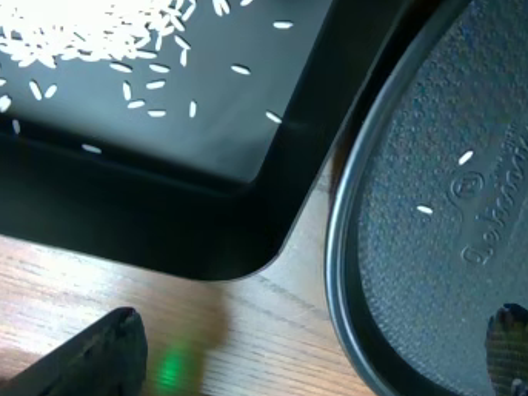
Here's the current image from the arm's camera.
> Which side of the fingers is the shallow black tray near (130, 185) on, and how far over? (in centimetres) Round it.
Left 7 cm
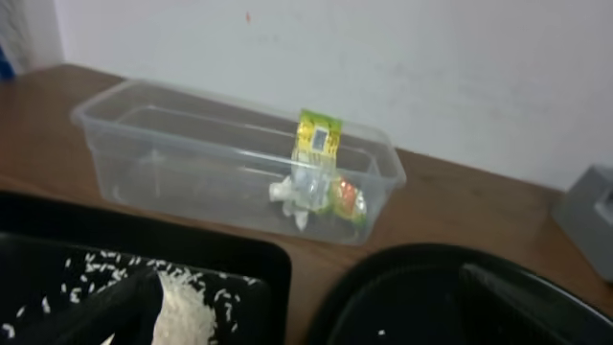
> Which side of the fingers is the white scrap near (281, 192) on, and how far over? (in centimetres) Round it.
Left 3 cm
